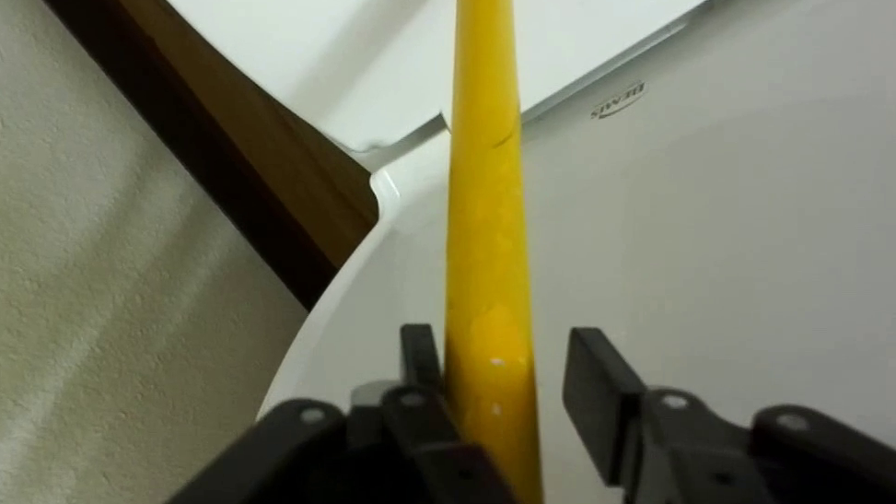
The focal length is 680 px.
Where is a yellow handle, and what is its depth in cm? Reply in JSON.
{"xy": [489, 315], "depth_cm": 15.0}
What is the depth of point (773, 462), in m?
0.117
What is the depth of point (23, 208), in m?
0.584
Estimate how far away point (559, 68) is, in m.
0.325
